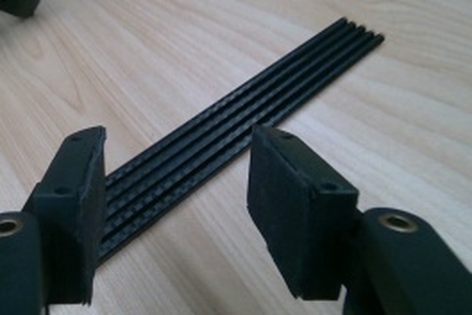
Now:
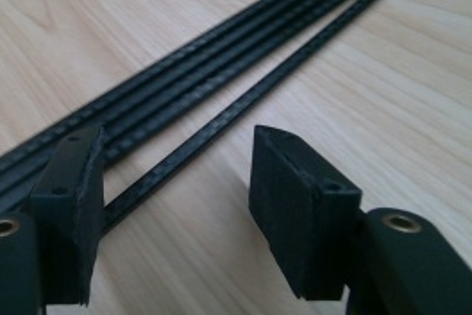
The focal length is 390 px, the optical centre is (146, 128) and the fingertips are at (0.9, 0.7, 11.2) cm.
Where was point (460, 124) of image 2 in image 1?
[402, 186]
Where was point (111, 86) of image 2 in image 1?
[129, 159]
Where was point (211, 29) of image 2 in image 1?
[208, 107]
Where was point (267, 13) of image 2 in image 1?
[252, 93]
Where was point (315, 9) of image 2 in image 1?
[290, 89]
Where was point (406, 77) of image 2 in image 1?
[360, 146]
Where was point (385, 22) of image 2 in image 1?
[345, 97]
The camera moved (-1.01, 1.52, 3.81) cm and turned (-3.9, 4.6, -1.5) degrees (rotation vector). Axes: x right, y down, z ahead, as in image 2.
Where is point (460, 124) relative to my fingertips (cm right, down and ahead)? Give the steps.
Same point in image 1: (402, 186)
Lens distortion: small
Corrected for the turn = (402, 186) rotated by (3.9, -4.6, 1.5) degrees = (356, 163)
Shift in x = 356 - 460 = -104 px
Pixels from centre = 356 - 146 = 210 px
Depth = (focal length · move right - pixels from centre · move ahead) / shift = (390 · (-1.01) - 210 · 3.81) / (-104) = (-393.9 - 800.1) / (-104) = -1194 / (-104) = 11.5 cm
Right of the camera = (x - centre x) · depth / focal length = (460 - 146) · 11.5 / 390 = 9.3 cm
Down from the camera = (y - centre y) · depth / focal length = (124 - 128) · 11.5 / 390 = -0.1 cm
From the fingertips = (right, down, depth) - fingertips = (9.3, -0.1, 11.5) - (0.9, 0.7, 11.2) = (8.4, -0.8, 0.3) cm
Between the fingers? no
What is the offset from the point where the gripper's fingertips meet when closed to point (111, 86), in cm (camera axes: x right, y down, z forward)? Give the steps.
Same point in image 1: (129, 159)
Lens distortion: small
Corrected for the turn = (129, 159) rotated by (3.9, -4.6, 1.5) degrees = (97, 132)
Shift in y = 132 - 86 = 46 px
Pixels from centre = 132 - 128 = 4 px
Depth = (focal length · move down - pixels from centre · move ahead) / shift = (390 · 1.52 - 4 · 3.81) / 46 = (592.8 - 15.24) / 46 = 577.56 / 46 = 12.6 cm
Right of the camera = (x - centre x) · depth / focal length = (111 - 146) · 12.6 / 390 = -1.1 cm
Down from the camera = (y - centre y) · depth / focal length = (86 - 128) · 12.6 / 390 = -1.4 cm
From the fingertips = (right, down, depth) - fingertips = (-1.1, -1.4, 12.6) - (0.9, 0.7, 11.2) = (-2.0, -2.1, 1.4) cm
Between the fingers? no
